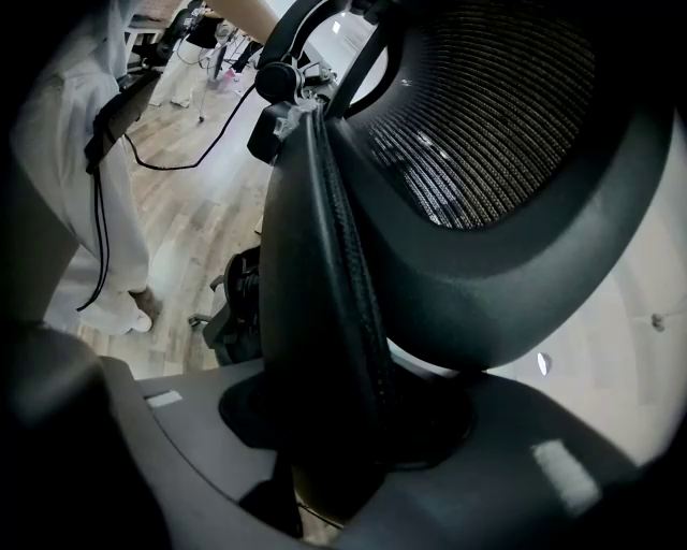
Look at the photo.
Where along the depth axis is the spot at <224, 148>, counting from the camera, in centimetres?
114.1 centimetres
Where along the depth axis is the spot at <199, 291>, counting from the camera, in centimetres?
71.0 centimetres
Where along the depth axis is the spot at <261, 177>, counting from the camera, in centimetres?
137.8 centimetres
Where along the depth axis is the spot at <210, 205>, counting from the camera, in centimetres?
91.1 centimetres
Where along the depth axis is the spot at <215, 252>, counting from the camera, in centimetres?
84.9 centimetres
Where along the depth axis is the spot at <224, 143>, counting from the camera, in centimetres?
115.7 centimetres
